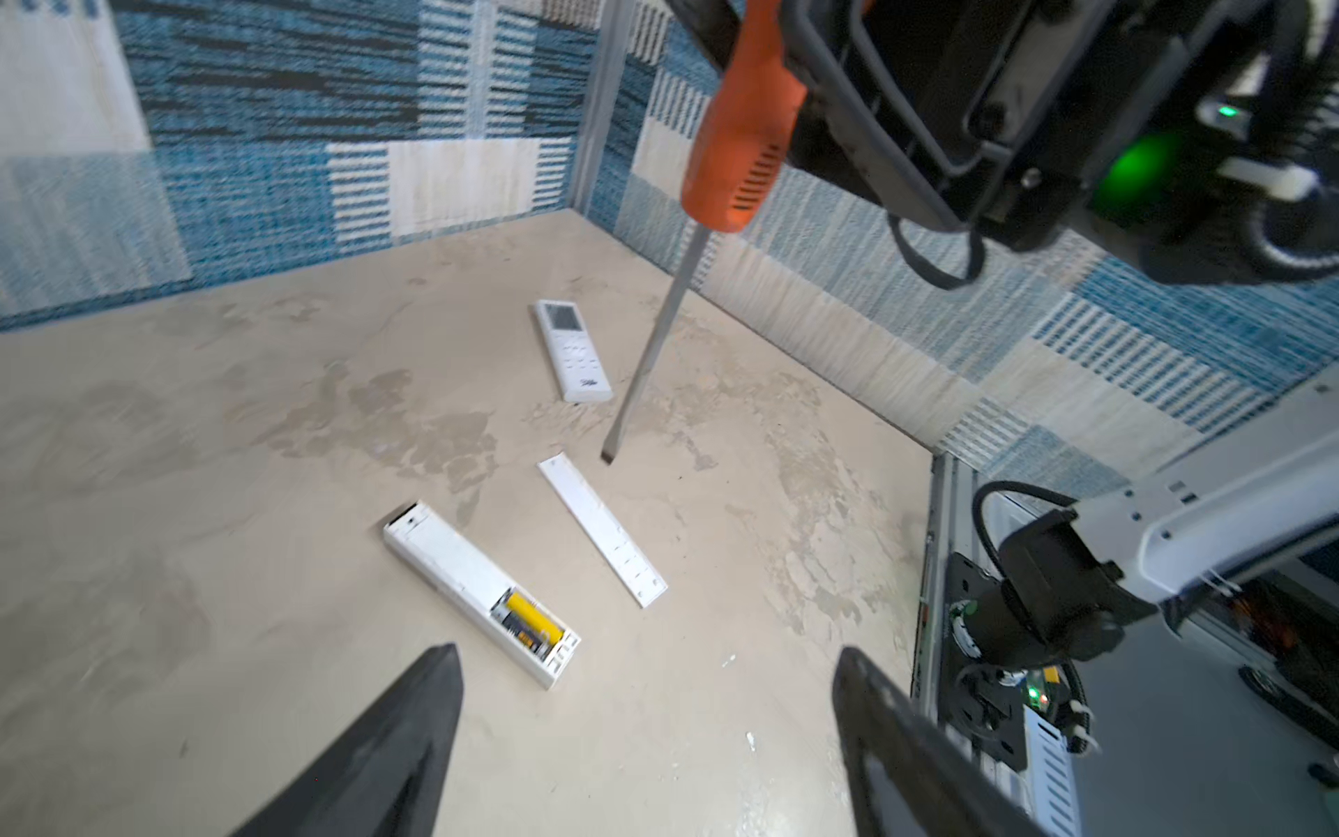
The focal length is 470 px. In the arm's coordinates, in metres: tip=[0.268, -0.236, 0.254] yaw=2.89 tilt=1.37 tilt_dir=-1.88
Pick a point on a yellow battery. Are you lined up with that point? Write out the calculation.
Yellow battery: pixel (518, 602)
Where the gripper would land if lowered vertically: below the image
Gap right in the image ~ -0.023 m
Gap up in the image ~ 0.128 m
Image right, in the arm's axes = (cos(yaw), sin(yaw)) = (cos(2.89), sin(2.89)) = (-0.969, 0.249)
Image up, in the arm's axes = (-sin(yaw), cos(yaw)) = (-0.249, -0.969)
Move = gap right * image right + gap up * image up = -0.023 * (-0.969, 0.249) + 0.128 * (-0.249, -0.969) = (-0.010, -0.130) m
Goal = tip + move = (0.268, -0.236) + (-0.010, -0.130) = (0.258, -0.366) m
Distance to move = sqrt((-0.010)**2 + (-0.130)**2) = 0.130 m
Lined up (within 0.02 m)? 0.130 >= 0.02, so no
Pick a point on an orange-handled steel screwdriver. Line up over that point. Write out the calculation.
Orange-handled steel screwdriver: pixel (741, 144)
Where the gripper would land if lowered vertically: below the image
Gap right in the image ~ 0.003 m
Gap up in the image ~ 0.077 m
Image right, in the arm's axes = (cos(yaw), sin(yaw)) = (cos(2.89), sin(2.89)) = (-0.969, 0.249)
Image up, in the arm's axes = (-sin(yaw), cos(yaw)) = (-0.249, -0.969)
Move = gap right * image right + gap up * image up = 0.003 * (-0.969, 0.249) + 0.077 * (-0.249, -0.969) = (-0.022, -0.074) m
Goal = tip + move = (0.268, -0.236) + (-0.022, -0.074) = (0.246, -0.310) m
Distance to move = sqrt((-0.022)**2 + (-0.074)**2) = 0.077 m
Lined up before moving (within 0.02 m)? 0.077 >= 0.02, so no
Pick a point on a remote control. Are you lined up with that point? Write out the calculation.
Remote control: pixel (579, 367)
Where the gripper would land if lowered vertically: below the image
Gap right in the image ~ -0.008 m
Gap up in the image ~ 0.389 m
Image right, in the arm's axes = (cos(yaw), sin(yaw)) = (cos(2.89), sin(2.89)) = (-0.969, 0.249)
Image up, in the arm's axes = (-sin(yaw), cos(yaw)) = (-0.249, -0.969)
Move = gap right * image right + gap up * image up = -0.008 * (-0.969, 0.249) + 0.389 * (-0.249, -0.969) = (-0.089, -0.379) m
Goal = tip + move = (0.268, -0.236) + (-0.089, -0.379) = (0.179, -0.615) m
Distance to move = sqrt((-0.089)**2 + (-0.379)**2) = 0.389 m
Lined up (within 0.02 m)? 0.389 >= 0.02, so no
